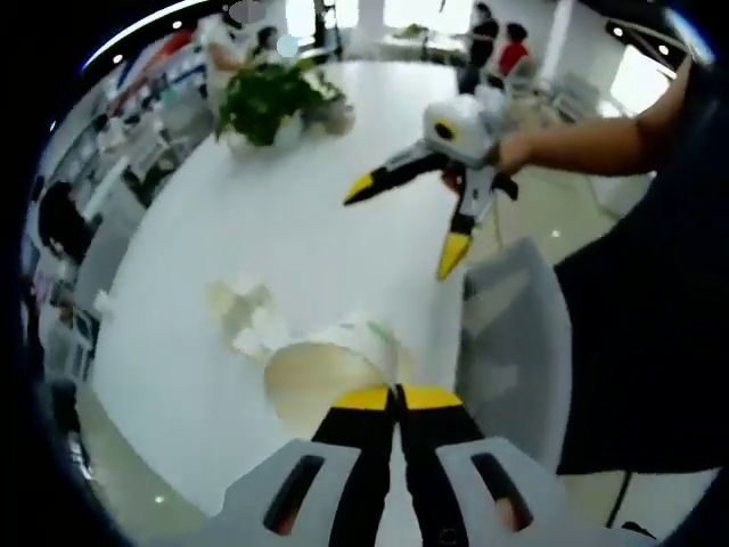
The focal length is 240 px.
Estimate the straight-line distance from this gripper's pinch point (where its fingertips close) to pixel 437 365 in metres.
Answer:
0.300

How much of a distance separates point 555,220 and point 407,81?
1.709m

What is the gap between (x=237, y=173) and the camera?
0.659 meters

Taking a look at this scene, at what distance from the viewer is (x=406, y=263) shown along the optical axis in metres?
0.481

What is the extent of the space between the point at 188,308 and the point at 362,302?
444 mm

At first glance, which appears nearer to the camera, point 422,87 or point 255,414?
point 255,414

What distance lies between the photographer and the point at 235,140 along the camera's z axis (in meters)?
0.660

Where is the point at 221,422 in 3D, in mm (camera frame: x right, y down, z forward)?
(-333, 288, 340)

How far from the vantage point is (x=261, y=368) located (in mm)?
393

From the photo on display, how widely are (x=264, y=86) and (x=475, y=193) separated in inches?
26.77

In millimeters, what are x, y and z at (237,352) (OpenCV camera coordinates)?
(-299, 148, 405)

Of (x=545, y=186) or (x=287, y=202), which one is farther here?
(x=545, y=186)

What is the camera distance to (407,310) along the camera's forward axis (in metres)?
0.439

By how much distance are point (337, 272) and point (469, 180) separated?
1.043 feet

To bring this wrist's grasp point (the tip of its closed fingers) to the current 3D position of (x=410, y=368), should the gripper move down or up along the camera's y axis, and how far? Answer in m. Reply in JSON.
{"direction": "down", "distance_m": 0.102}

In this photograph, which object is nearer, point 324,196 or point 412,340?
point 412,340

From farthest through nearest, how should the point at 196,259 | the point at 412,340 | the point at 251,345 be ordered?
the point at 196,259 > the point at 412,340 > the point at 251,345

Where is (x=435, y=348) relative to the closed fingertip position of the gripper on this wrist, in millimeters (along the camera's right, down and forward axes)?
(88, 70, 283)

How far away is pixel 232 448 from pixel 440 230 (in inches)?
25.11

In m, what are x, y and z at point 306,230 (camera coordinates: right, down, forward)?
(-0.182, -0.110, 0.527)

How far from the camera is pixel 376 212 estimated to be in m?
0.543

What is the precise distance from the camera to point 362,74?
3.582 ft

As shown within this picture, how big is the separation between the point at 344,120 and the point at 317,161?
18.8 cm

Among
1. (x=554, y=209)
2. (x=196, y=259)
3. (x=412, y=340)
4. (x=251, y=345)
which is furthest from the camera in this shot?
(x=554, y=209)

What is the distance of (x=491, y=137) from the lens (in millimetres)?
209

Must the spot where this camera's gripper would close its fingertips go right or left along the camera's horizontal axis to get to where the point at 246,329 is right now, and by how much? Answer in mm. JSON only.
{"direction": "left", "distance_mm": 232}

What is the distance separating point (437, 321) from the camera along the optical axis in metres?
0.427
